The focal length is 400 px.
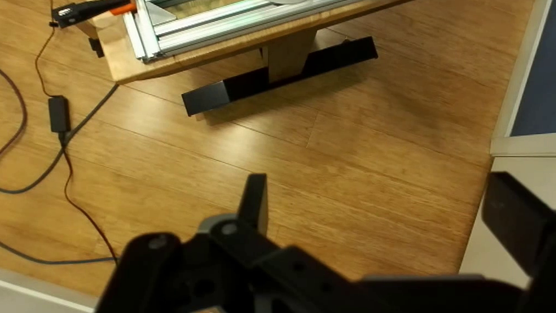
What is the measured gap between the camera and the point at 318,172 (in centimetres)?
128.1

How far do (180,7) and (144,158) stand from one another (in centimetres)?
82.7

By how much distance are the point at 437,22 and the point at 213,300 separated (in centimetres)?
138.3

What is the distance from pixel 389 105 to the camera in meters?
1.284

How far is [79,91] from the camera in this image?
50.69 inches

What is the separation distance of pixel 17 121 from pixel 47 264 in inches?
17.74

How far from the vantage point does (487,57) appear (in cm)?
129.0

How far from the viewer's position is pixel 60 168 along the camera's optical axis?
4.217 feet

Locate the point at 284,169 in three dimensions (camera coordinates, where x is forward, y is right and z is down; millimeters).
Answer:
(1279, 20, 41)

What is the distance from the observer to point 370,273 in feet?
4.218

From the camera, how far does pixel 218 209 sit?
1.281 meters

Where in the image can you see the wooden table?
(231, 52)

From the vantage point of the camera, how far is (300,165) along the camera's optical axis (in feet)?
4.199

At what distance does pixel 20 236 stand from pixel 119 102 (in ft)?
1.658

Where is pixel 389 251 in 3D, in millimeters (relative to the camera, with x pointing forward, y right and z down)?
(1285, 360, 306)
